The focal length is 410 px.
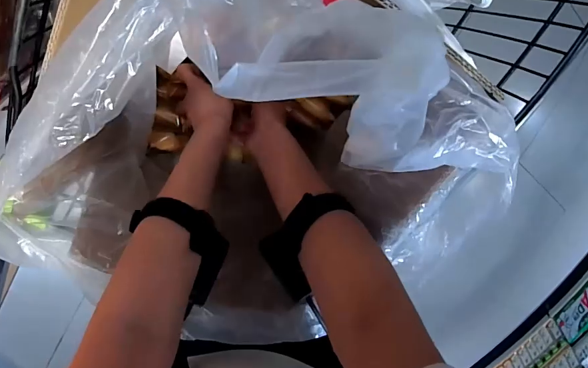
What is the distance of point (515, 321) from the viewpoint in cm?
246.9

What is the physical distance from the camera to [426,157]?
0.27 meters

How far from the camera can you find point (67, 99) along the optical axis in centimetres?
20.9

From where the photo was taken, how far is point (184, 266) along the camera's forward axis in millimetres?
291

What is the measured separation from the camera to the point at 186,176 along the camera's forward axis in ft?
1.10

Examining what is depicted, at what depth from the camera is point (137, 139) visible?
441mm

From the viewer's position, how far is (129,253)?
26.8cm

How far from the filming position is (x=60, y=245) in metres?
0.34
